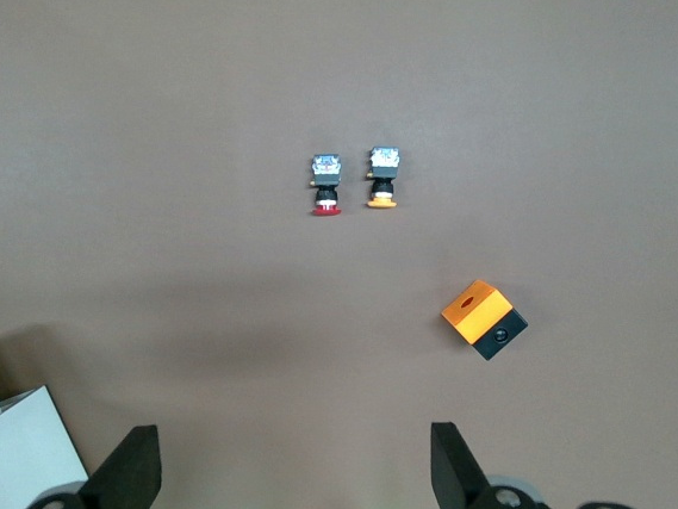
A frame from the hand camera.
1. I'd like the distance from the camera to point (103, 477).
approximately 0.115 m
2. I'd like the distance from the camera to point (318, 180).
approximately 0.605 m
3. I'd like the distance from the camera to point (378, 259).
approximately 0.649 m
4. I'd like the distance from the camera to point (67, 141).
approximately 0.615 m
5. I'd like the distance from the camera to point (64, 150).
approximately 0.617 m
6. I'd like the distance from the camera to point (143, 57).
approximately 0.605 m
7. point (497, 62) further than 0.3 m from cam
yes
